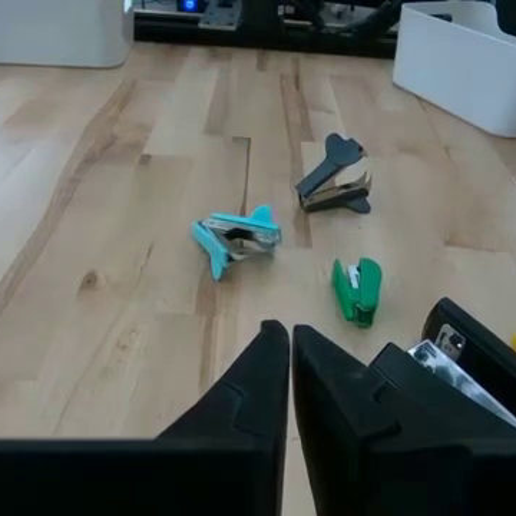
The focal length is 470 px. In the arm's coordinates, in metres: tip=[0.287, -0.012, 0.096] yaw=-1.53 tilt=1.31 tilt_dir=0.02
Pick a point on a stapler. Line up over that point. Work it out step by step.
Stapler: pixel (235, 237)
Going straight down, the gripper lands at: (263, 497)
Offset right in the image ≈ -0.013 m
Offset up in the image ≈ 0.134 m
Image right, in the arm's axes = (cos(yaw), sin(yaw)) = (cos(-1.53), sin(-1.53)) = (0.041, -0.999)
Image up, in the arm's axes = (-sin(yaw), cos(yaw)) = (0.999, 0.041)
Move = offset right × image right + offset up × image up = -0.013 × (0.041, -0.999) + 0.134 × (0.999, 0.041) = (0.133, 0.018) m
New position = tip + move = (0.287, -0.012) + (0.133, 0.018) = (0.420, 0.006) m
Length of the move = √(0.133² + 0.018²) = 0.134 m
Lined up before the move (within 0.02 m)? 0.134 ≥ 0.02, so no
